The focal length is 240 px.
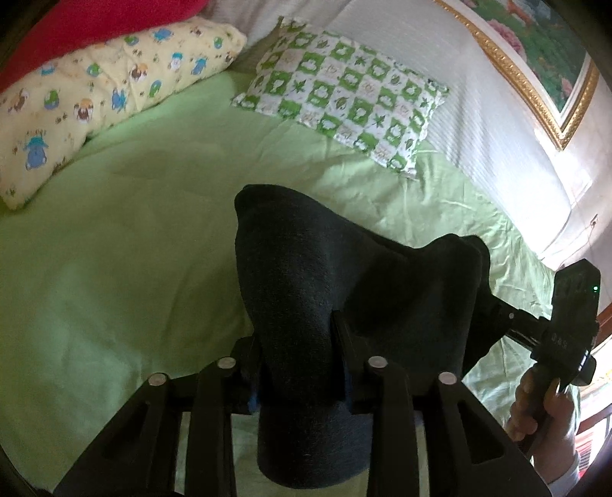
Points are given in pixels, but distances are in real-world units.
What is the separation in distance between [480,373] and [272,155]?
405mm

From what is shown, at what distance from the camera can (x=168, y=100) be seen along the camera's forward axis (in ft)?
0.87

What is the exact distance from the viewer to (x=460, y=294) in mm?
152

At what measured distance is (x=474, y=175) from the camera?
0.45m

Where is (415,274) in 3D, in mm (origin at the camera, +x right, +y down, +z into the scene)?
(84, 14, 157)

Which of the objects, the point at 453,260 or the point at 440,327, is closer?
the point at 440,327

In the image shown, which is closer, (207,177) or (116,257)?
(116,257)

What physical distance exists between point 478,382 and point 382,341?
22.7 cm

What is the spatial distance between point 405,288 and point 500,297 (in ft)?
1.16

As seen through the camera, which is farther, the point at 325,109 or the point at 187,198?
the point at 325,109

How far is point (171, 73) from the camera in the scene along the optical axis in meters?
0.23

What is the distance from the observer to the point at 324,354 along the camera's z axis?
9.0cm

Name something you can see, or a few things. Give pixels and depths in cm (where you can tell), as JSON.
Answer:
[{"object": "dark grey pants", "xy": [306, 291], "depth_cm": 10.4}, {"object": "green checked pillow", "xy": [344, 96], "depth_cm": 31.4}, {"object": "white striped headboard", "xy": [478, 115], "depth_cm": 34.2}, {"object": "green bed sheet", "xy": [126, 237], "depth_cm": 15.1}, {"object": "yellow cartoon pillow", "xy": [96, 99]}]

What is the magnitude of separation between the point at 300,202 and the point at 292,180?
0.14 meters

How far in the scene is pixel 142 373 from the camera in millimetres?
107

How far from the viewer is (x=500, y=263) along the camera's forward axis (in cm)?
38.6

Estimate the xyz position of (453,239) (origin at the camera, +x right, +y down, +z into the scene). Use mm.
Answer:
(156, -16, 206)

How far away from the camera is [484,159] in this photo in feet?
1.37
